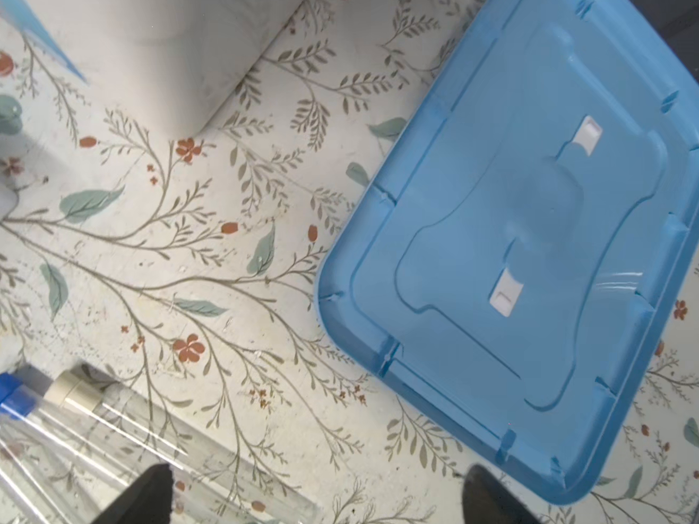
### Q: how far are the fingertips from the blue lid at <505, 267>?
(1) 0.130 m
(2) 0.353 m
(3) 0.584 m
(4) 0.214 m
(4) 0.214 m

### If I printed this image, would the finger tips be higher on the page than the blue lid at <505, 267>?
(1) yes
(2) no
(2) no

